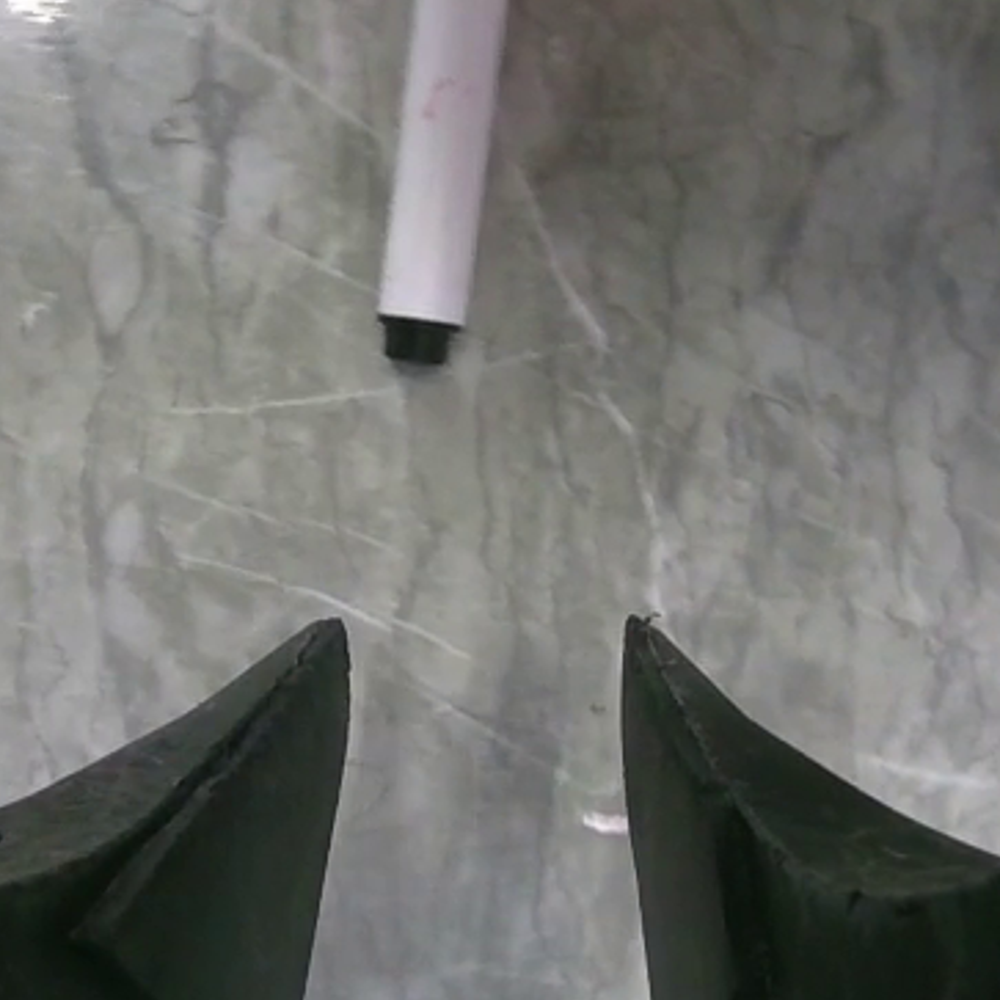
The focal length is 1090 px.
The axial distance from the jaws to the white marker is 7.7 cm.
